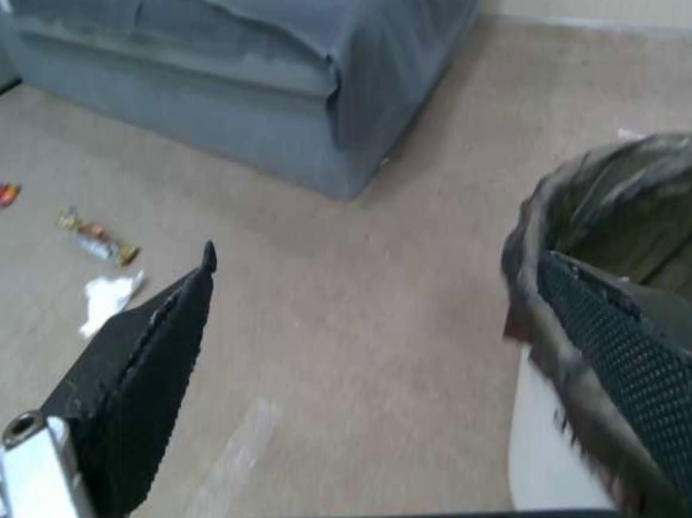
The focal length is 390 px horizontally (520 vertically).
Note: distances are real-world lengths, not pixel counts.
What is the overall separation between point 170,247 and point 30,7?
2.569 ft

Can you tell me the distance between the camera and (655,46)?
1.017 metres

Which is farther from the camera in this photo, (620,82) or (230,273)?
(620,82)

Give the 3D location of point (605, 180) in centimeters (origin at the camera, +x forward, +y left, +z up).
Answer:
(34.1, -22.8, 5.2)

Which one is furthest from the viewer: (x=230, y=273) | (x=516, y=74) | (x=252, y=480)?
(x=516, y=74)

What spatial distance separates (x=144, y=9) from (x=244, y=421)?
2.103ft

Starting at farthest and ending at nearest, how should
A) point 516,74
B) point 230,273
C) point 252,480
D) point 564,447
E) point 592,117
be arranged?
point 516,74, point 592,117, point 230,273, point 252,480, point 564,447

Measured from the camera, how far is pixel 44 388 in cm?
60.0

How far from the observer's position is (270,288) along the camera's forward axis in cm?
67.0

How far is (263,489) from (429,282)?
342mm

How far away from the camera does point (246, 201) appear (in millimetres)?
825

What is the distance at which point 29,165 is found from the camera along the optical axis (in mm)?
1038

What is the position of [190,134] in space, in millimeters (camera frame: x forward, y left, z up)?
(970, 392, 235)

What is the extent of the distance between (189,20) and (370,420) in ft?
2.016

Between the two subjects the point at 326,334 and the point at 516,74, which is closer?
the point at 326,334

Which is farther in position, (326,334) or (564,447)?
(326,334)

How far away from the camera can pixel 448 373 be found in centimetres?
54.0

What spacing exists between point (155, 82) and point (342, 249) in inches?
23.40

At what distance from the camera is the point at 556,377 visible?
0.240m

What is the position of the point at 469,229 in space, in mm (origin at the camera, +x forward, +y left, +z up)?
(703, -223, 40)

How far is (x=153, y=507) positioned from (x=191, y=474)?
50 millimetres

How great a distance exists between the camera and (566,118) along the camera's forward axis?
0.870 meters

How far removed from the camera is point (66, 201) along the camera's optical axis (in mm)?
912
